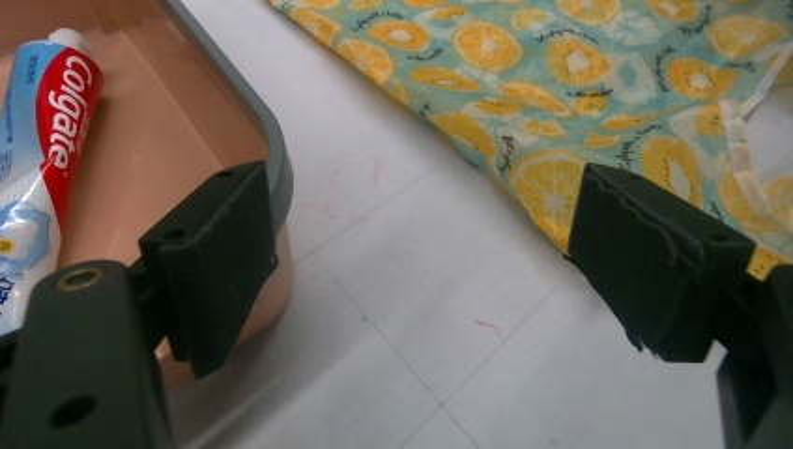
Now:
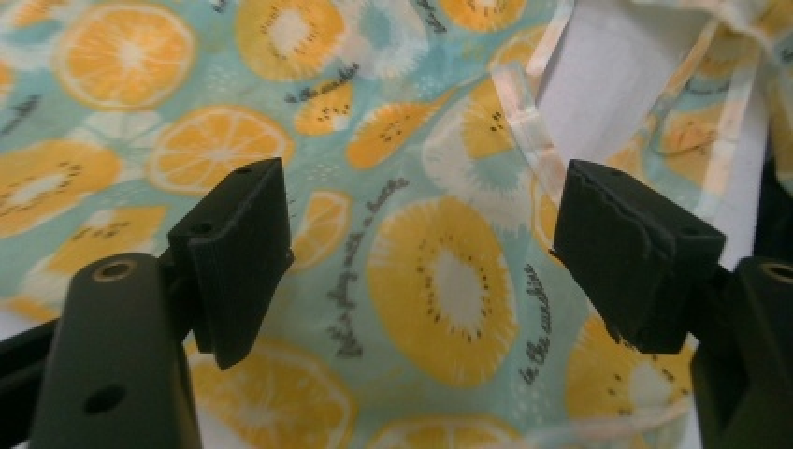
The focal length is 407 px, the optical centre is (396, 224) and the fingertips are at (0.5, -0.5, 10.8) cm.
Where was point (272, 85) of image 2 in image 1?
[561, 83]
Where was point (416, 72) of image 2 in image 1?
[645, 105]
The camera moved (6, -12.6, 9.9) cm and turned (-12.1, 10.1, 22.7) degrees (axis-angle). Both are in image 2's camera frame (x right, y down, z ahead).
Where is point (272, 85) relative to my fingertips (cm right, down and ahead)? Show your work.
In image 1: (561, 83)
Lens distortion: small
Without the rotation = (561, 83) rotated by (12.1, -10.1, -22.7) degrees = (410, -57)
Shift in y = -57 - 85 = -142 px
Pixels from centre = -57 - 224 = -281 px
Depth = (focal length · move down - pixels from centre · move ahead) / shift = (407 · (-12.6) - (-281) · 9.9) / (-142) = (-5128.2 - (-2781.9)) / (-142) = -2346.3 / (-142) = 16.5 cm
Right of the camera = (x - centre x) · depth / focal length = (272 - 396) · 16.5 / 407 = -5.0 cm
Down from the camera = (y - centre y) · depth / focal length = (85 - 224) · 16.5 / 407 = -5.6 cm
Offset = (right, down, depth) - fingertips = (-5.0, -5.6, 16.5) - (0.5, -0.5, 10.8) = (-5.5, -5.1, 5.7) cm
Would closing now pinch that exact spot? no
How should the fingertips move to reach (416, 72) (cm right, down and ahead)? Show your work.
In image 1: (645, 105)
Lens distortion: small
Without the rotation = (645, 105) rotated by (12.1, -10.1, -22.7) degrees = (496, -59)
Shift in y = -59 - 72 = -131 px
Pixels from centre = -59 - 224 = -283 px
Depth = (focal length · move down - pixels from centre · move ahead) / shift = (407 · (-12.6) - (-283) · 9.9) / (-131) = (-5128.2 - (-2801.7)) / (-131) = -2326.5 / (-131) = 17.8 cm
Right of the camera = (x - centre x) · depth / focal length = (416 - 396) · 17.8 / 407 = 0.9 cm
Down from the camera = (y - centre y) · depth / focal length = (72 - 224) · 17.8 / 407 = -6.6 cm
Offset = (right, down, depth) - fingertips = (0.9, -6.6, 17.8) - (0.5, -0.5, 10.8) = (0.4, -6.1, 7.0) cm
Would closing now pinch that exact spot? no
